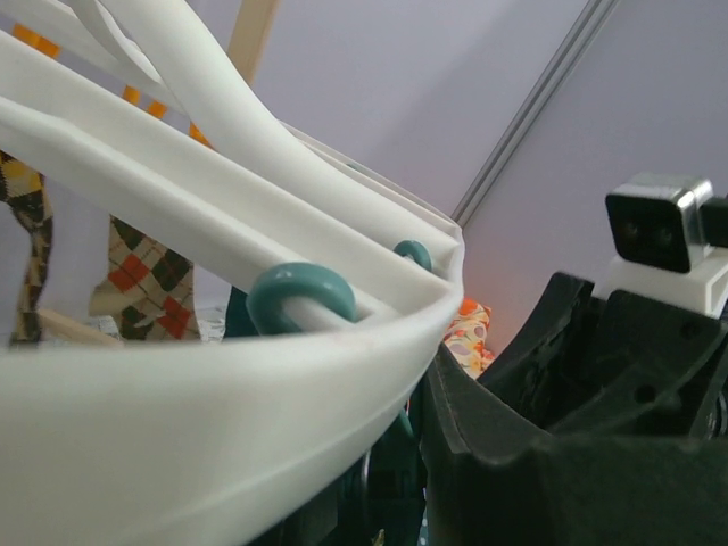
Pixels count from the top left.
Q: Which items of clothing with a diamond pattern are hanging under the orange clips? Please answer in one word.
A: Socks
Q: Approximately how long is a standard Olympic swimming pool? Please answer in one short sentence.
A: A standard Olympic swimming pool is 50 metres long.
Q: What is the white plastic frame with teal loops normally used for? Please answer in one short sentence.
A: It is normally used for hanging laundry to dry.
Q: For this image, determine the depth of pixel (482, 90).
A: It's 779mm away.
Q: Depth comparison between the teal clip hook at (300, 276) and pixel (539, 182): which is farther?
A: I think pixel (539, 182).
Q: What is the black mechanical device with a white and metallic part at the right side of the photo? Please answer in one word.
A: Gripper
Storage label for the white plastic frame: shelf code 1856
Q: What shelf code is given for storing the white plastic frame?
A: Shelf code 1856
